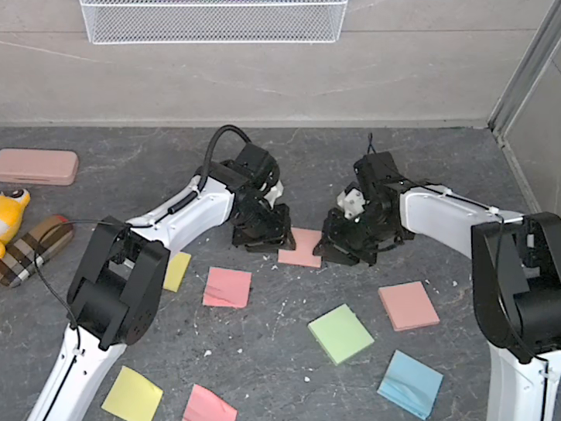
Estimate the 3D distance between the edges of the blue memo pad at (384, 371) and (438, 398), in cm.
8.6
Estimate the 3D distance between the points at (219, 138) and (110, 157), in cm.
36.4
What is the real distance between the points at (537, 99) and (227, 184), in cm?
79.1
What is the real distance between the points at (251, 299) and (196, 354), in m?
0.135
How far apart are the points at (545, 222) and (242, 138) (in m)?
0.492
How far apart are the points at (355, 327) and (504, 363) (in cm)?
34.3
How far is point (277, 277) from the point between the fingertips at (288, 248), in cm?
5.8
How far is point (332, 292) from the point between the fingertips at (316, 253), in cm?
7.8
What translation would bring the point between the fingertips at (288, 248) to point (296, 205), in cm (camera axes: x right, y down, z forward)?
2.7, -7.3, 7.2
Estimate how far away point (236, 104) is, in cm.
122.5
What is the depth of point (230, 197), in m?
0.783
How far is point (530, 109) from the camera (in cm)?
119.8
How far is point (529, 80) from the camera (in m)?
1.151
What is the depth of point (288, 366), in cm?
89.7
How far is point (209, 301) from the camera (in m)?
0.958
